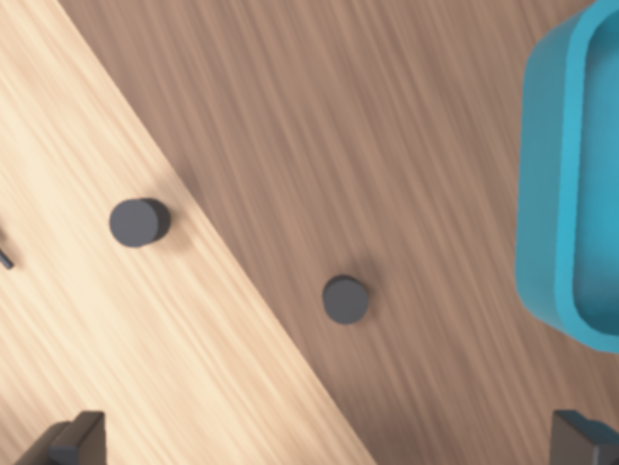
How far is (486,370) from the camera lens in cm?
24.1

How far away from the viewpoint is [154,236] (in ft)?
0.69

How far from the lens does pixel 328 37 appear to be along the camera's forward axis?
23.1 cm

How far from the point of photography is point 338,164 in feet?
0.77

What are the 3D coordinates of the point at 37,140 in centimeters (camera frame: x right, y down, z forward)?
(-10.5, -3.6, 23.1)

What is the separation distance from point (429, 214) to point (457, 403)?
7.7 centimetres

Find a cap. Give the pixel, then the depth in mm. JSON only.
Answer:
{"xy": [344, 299], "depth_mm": 222}

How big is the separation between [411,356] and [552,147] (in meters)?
0.09

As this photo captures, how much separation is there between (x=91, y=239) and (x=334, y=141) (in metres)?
0.10

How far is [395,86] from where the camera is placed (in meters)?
0.23

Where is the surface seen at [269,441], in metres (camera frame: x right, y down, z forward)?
(-0.017, 0.085, 0.242)

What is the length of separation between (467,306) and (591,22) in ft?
0.35

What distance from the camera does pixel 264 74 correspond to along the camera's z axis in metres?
0.23

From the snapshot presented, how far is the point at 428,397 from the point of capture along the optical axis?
24.2cm

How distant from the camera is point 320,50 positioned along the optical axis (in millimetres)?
231
